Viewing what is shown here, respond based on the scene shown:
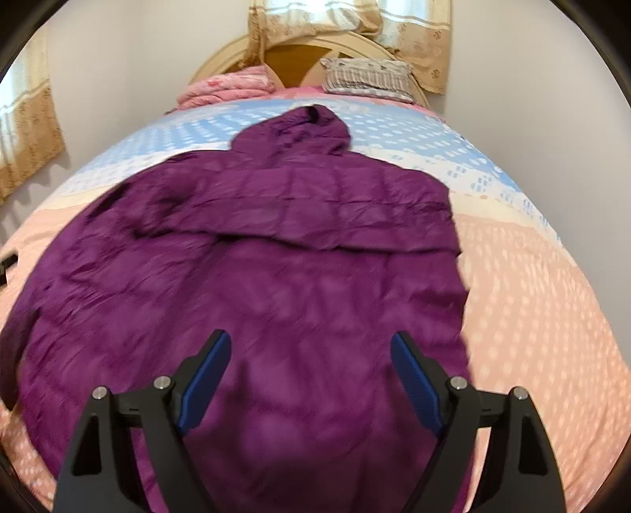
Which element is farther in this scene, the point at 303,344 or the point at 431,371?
the point at 303,344

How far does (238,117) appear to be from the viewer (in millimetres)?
653

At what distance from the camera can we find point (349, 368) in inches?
5.40

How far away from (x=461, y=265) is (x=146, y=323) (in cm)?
28.5

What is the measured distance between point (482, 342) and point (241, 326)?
0.611 ft

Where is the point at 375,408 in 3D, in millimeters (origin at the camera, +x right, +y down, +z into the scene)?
(40, 82, 120)

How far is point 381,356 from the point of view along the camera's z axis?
0.468ft

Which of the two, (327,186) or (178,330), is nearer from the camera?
(178,330)

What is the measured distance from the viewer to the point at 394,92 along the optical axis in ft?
3.35

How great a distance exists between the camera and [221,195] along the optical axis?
0.26m

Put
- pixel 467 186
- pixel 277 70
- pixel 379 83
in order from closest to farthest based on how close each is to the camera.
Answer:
1. pixel 467 186
2. pixel 379 83
3. pixel 277 70

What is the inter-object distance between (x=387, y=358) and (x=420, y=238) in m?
0.12

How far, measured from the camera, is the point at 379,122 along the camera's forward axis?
1.932 ft

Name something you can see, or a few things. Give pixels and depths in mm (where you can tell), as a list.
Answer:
- bed (544, 315)
- jacket (275, 284): 177 mm
- headboard (299, 63)

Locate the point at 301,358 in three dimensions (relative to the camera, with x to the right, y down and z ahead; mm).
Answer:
(-4, 54, 140)

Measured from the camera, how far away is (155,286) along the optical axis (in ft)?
0.56

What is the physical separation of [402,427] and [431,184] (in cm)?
27.2

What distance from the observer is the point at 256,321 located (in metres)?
0.16
